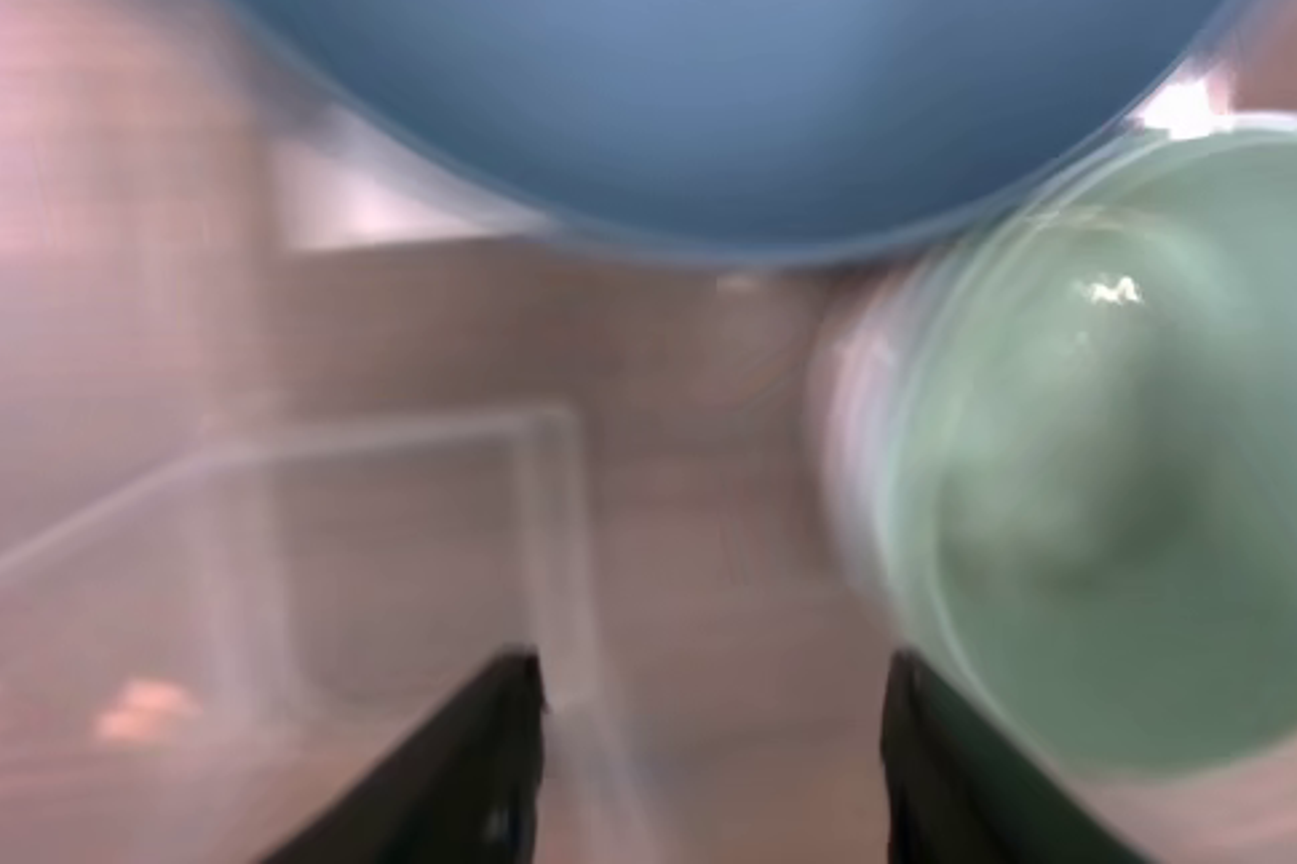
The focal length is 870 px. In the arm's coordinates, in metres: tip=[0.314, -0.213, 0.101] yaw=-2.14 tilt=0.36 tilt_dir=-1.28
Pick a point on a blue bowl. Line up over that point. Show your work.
Blue bowl: at (750, 78)
Spot straight below the gripper: (598, 443)
Offset right in the image ~ 0.029 m
Offset up in the image ~ 0.079 m
Image right, in the arm's axes = (cos(yaw), sin(yaw)) = (cos(-2.14), sin(-2.14)) = (-0.539, -0.842)
Image up, in the arm's axes = (-sin(yaw), cos(yaw)) = (0.842, -0.539)
Move = offset right * image right + offset up * image up = 0.029 * (-0.539, -0.842) + 0.079 * (0.842, -0.539) = (0.051, -0.067) m
Target = tip + move = (0.314, -0.213) + (0.051, -0.067) = (0.365, -0.280) m
Distance to move = sqrt(0.051**2 + (-0.067)**2) = 0.084 m
Lined up before the move (within 0.02 m)? 0.084 >= 0.02, so no
